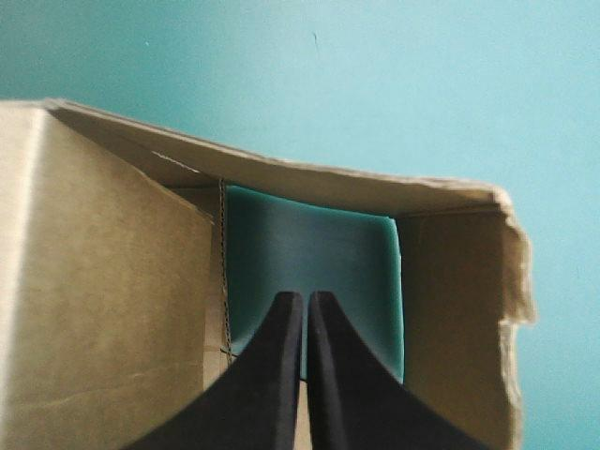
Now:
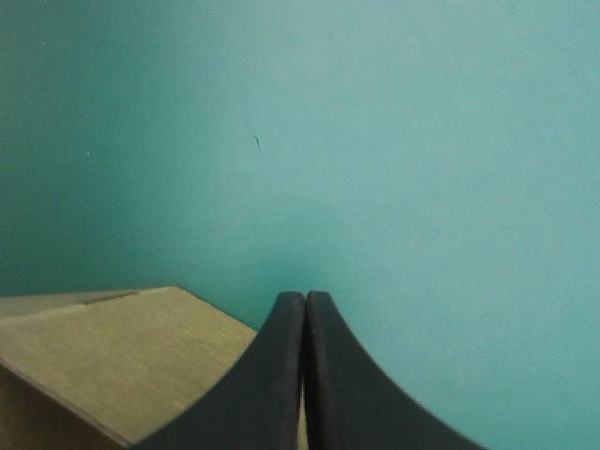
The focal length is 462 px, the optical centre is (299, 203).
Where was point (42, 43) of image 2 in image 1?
out of view
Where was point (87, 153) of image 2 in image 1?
[149, 49]
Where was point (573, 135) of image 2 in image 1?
out of view
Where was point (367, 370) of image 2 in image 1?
on the gripper
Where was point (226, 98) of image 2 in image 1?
out of view
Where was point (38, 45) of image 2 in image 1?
out of view
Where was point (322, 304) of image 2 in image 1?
on the gripper
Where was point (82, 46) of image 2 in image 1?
out of view
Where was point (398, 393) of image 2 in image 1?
on the gripper
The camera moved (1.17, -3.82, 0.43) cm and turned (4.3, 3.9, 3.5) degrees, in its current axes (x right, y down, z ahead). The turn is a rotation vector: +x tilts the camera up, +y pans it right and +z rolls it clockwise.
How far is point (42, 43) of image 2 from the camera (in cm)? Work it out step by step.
Match in image 1: out of view, so can't triangulate
Depth ≈ 30.0 cm
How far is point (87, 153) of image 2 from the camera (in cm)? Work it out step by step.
Match in image 1: (149, 49)
Lens distortion: small
Corrected for the turn = (149, 49) rotated by (-4.3, -3.9, -3.5) degrees = (109, 94)
Parallax in y = 94 - 153 = -59 px
Pixels from centre = 94 - 203 = -109 px
Depth = (focal length · move down - pixels from centre · move ahead) / parallax = (462 · (-3.82) - (-109) · 0.43) / (-59) = (-1764.84 - (-46.87)) / (-59) = -1717.97 / (-59) = 29.1 cm
